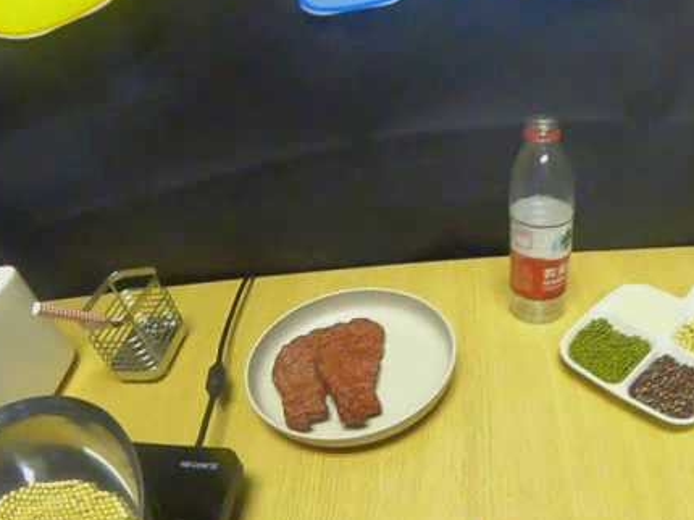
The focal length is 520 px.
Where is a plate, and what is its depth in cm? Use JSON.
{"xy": [418, 360], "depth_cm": 50.1}
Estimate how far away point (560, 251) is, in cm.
45.6
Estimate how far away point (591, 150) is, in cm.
50.5
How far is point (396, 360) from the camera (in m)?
0.509
